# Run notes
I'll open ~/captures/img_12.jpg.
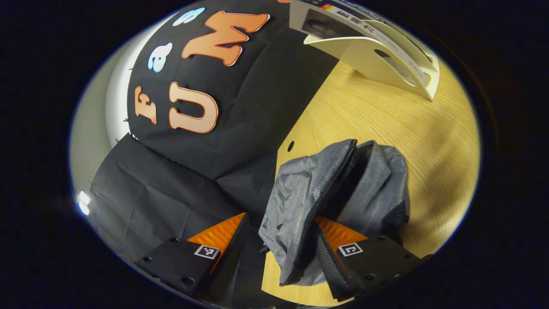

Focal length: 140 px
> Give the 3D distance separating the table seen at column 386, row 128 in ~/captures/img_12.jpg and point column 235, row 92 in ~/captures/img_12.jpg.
0.578 m
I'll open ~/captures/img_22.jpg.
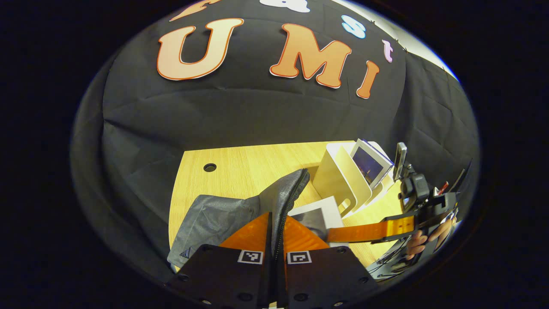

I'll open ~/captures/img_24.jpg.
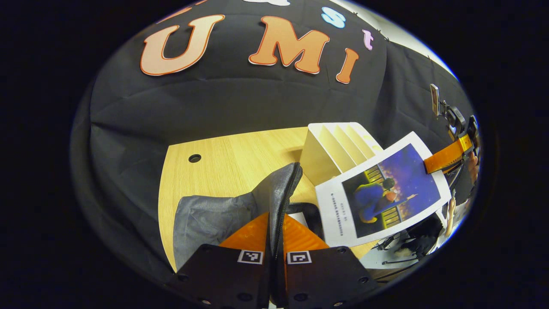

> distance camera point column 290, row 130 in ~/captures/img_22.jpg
0.684 m
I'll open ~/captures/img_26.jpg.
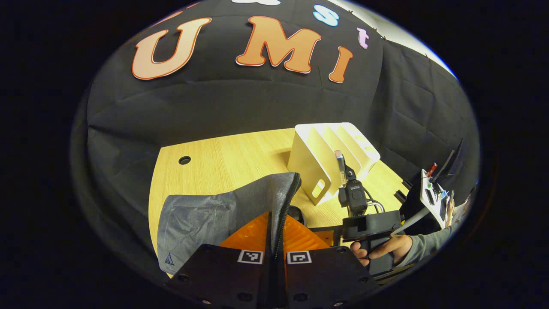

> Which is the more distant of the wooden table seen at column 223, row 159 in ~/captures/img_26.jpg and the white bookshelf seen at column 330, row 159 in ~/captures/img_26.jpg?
The wooden table
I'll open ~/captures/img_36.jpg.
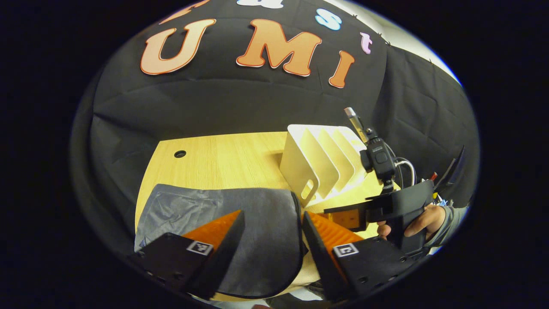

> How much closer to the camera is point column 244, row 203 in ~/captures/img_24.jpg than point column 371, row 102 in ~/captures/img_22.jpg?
0.342 m
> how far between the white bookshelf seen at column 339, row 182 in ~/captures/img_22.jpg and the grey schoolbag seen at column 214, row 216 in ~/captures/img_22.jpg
0.381 m
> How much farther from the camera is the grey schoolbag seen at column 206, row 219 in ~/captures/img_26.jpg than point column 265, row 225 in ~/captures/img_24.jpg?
0.186 m
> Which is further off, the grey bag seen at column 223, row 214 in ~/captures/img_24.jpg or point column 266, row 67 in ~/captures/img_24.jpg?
Point column 266, row 67 in ~/captures/img_24.jpg
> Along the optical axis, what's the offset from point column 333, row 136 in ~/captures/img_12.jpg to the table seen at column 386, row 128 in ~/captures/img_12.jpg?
-0.158 m
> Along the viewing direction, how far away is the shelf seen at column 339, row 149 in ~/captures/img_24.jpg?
0.431 m
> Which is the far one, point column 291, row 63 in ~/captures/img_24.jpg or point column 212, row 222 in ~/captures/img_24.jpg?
Point column 291, row 63 in ~/captures/img_24.jpg
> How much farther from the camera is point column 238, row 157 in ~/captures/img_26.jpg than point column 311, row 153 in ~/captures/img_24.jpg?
0.096 m
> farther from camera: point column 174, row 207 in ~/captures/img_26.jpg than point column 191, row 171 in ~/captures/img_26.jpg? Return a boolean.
False
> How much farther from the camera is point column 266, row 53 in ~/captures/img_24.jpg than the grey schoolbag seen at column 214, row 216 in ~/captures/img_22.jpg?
0.071 m
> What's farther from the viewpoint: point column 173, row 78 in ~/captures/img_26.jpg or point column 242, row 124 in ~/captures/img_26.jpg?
Point column 242, row 124 in ~/captures/img_26.jpg
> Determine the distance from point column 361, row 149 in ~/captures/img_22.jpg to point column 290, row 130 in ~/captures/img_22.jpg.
0.373 m
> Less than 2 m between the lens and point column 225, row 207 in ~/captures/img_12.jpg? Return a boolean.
True
